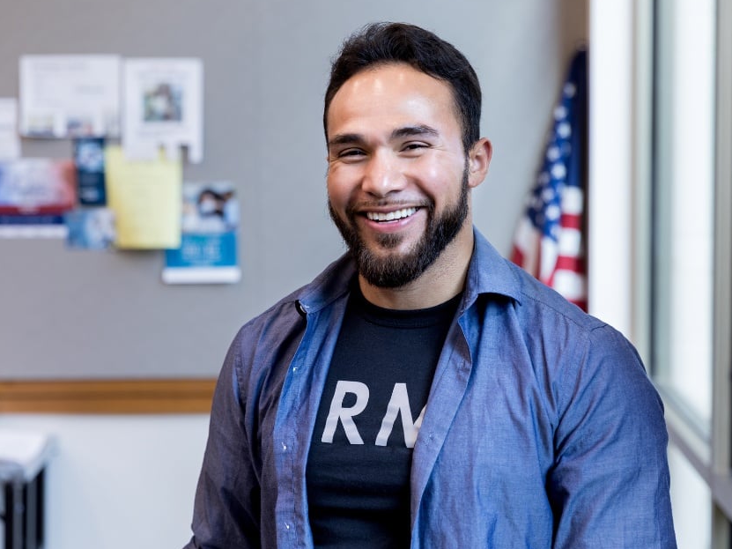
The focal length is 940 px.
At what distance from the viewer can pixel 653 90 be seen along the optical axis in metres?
2.60

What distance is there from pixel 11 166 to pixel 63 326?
481mm

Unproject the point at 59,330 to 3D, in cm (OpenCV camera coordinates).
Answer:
(-89, 16, 274)

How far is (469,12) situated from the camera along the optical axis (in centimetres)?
269

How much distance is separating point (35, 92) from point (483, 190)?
51.5 inches

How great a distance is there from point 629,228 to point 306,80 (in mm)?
1004

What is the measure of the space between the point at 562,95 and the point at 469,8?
1.19 feet

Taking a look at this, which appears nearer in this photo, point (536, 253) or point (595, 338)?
point (595, 338)

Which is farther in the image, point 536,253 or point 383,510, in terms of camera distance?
point 536,253

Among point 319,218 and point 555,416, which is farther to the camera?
point 319,218

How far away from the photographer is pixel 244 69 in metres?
2.70

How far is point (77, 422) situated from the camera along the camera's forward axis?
2772 mm

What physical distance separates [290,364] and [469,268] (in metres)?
0.30

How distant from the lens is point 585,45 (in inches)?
105

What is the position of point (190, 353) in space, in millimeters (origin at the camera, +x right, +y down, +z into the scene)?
(-512, 232, 2755)

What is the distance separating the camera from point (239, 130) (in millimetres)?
2713

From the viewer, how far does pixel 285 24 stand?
2.69 m

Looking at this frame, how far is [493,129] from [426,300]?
1449mm

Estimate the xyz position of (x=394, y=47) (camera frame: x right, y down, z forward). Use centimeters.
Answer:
(4, -32, 134)

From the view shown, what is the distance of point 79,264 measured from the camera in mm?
2729

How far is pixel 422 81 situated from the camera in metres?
1.32
